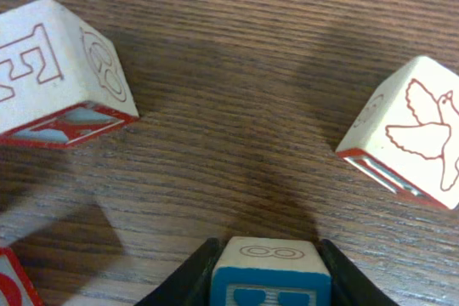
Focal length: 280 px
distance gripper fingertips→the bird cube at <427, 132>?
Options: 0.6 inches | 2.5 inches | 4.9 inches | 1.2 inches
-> 2.5 inches
